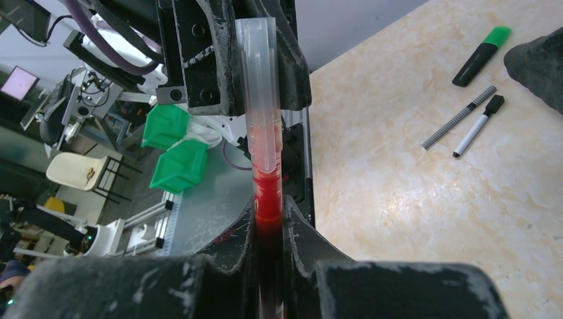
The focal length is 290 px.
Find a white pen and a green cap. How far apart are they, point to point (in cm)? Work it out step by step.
White pen: pixel (497, 100), depth ≈ 40.1 cm
Green cap: pixel (497, 36), depth ≈ 44.0 cm
Difference across the image ≈ 11.0 cm
Depth difference = 44.0 - 40.1 = 3.9 cm
Total distance = √(difference across the image² + depth difference²) = √(11.0² + 3.9²) = 11.7 cm
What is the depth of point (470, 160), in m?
0.40
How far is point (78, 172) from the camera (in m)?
3.27
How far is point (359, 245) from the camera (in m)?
0.45
